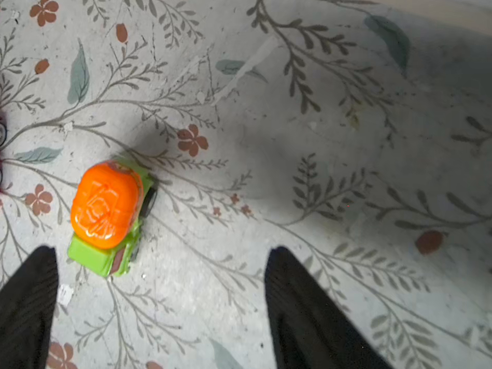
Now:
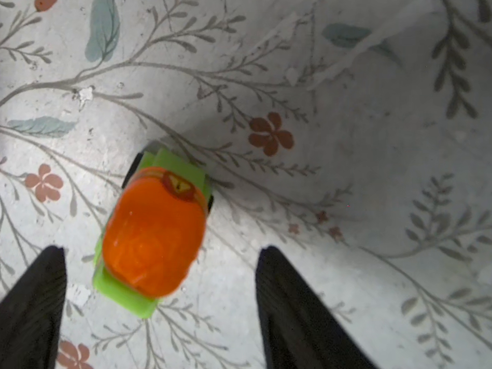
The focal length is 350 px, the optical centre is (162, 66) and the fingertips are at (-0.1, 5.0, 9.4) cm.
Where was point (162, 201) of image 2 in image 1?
[107, 175]
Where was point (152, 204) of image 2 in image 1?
[100, 178]
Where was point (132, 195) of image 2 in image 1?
[87, 175]
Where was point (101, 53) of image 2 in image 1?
[77, 97]
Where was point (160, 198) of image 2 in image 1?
[106, 173]
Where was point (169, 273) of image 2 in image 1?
[113, 223]
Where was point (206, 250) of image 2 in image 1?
[157, 238]
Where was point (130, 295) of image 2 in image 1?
[92, 254]
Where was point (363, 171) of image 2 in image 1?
[256, 159]
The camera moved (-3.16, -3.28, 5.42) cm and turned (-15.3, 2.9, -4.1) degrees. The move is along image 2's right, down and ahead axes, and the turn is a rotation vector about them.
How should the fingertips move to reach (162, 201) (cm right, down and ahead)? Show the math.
Match in image 1: (107, 175)
Lens distortion: small
With the camera's turn undone = (107, 175) rotated by (15.3, -2.9, 4.1) degrees = (87, 74)
Parallax in y = 74 − 201 = -127 px
Pixels from centre = 74 − 66 = 8 px
Depth = (focal length × move down − pixels from centre × move ahead) ÷ parallax = (350 × (-3.28) − 8 × 5.42) ÷ (-127) = (-1148 − 43.36) ÷ (-127) = -1191.36 ÷ (-127) = 9.4 cm
Right of the camera ≈ 0.0 cm
Down from the camera ≈ 3.4 cm
Offset = (right, down, depth) − fingertips = (0.0, 3.4, 9.4) − (-0.1, 5.0, 9.4) = (0.1, -1.6, 0.0) cm
Would closing now pinch that exact spot? maybe
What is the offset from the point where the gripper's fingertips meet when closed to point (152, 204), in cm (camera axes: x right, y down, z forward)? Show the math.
Match in image 1: (100, 178)
Lens distortion: small
With the camera's turn undone = (100, 178) rotated by (15.3, -2.9, 4.1) degrees = (80, 77)
Parallax in y = 77 − 204 = -127 px
Pixels from centre = 77 − 66 = 11 px
Depth = (focal length × move down − pixels from centre × move ahead) ÷ parallax = (350 × (-3.28) − 11 × 5.42) ÷ (-127) = (-1148 − 59.62) ÷ (-127) = -1207.62 ÷ (-127) = 9.5 cm
Right of the camera ≈ -0.3 cm
Down from the camera ≈ 3.5 cm
Offset = (right, down, depth) − fingertips = (-0.3, 3.5, 9.5) − (-0.1, 5.0, 9.4) = (-0.2, -1.5, 0.1) cm
Would closing now pinch that exact spot? maybe
